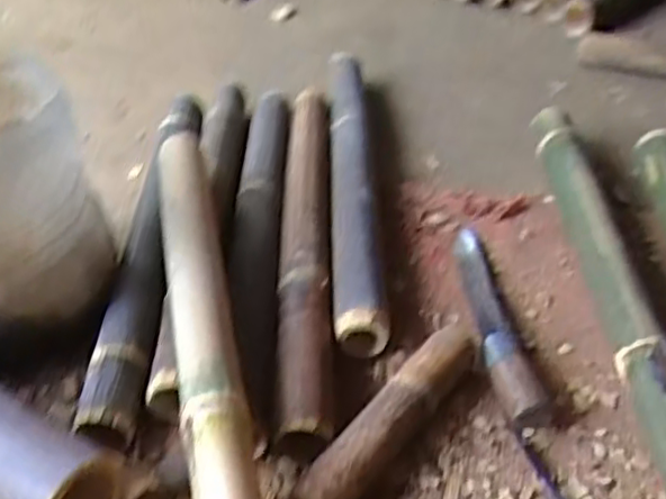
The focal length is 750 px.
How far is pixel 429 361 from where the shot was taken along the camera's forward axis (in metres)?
0.704

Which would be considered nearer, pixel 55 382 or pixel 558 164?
pixel 55 382

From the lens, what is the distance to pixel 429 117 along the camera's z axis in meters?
1.137

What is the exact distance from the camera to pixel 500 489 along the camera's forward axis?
0.644 meters

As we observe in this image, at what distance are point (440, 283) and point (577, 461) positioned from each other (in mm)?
250

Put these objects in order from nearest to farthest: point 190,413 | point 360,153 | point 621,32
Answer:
point 190,413, point 360,153, point 621,32

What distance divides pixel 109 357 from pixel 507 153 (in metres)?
0.632

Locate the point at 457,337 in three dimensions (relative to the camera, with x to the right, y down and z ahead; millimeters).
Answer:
(122, 88, 739)

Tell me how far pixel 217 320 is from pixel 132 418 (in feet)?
0.402

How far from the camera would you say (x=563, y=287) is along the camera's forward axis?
824 mm

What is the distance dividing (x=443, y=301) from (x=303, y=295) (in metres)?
0.158

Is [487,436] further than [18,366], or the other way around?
[18,366]

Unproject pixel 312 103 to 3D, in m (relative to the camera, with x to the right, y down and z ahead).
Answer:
(-0.031, -0.208, 1.083)

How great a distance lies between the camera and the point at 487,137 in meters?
1.099

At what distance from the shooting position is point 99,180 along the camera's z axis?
1.162 meters

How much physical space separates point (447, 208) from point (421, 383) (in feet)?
1.009

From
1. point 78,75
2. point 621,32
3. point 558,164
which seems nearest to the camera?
point 558,164

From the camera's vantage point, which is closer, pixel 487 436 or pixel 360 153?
pixel 487 436

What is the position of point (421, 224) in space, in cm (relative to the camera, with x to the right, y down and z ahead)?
(10.8, -3.0, 92.6)

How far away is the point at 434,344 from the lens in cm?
72.3

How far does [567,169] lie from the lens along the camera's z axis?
0.870m

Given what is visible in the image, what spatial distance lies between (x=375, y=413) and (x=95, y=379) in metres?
0.284

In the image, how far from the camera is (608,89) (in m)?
1.071
